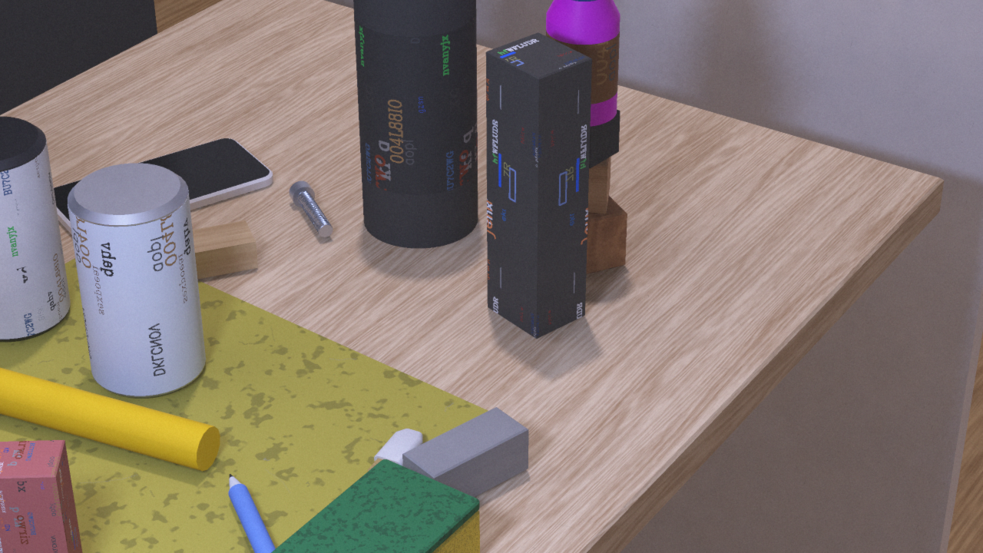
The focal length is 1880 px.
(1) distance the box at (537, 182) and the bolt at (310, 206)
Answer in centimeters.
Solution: roughly 22.4 cm
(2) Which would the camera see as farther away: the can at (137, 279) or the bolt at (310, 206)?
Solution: the bolt
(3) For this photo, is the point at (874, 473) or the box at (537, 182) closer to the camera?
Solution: the box at (537, 182)
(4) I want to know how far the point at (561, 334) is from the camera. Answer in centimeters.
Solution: roughly 113.5 cm
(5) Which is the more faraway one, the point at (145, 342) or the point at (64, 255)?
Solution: the point at (64, 255)
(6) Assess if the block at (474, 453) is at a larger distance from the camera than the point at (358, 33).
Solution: no
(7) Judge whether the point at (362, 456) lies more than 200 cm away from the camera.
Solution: no
